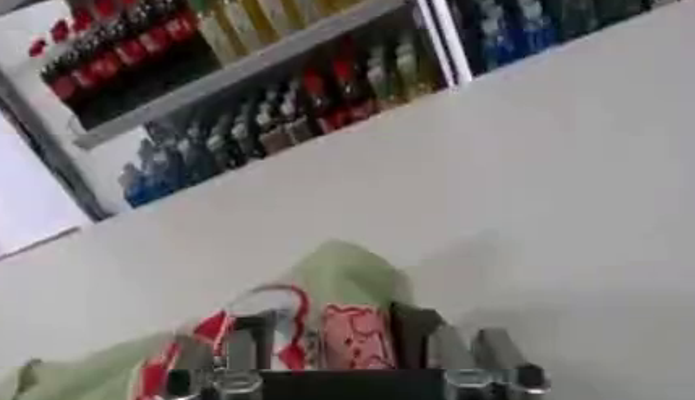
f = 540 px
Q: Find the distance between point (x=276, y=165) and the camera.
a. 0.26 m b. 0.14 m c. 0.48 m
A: c
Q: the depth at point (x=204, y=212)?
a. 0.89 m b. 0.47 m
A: b
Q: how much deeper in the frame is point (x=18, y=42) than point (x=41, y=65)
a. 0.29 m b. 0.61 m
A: b
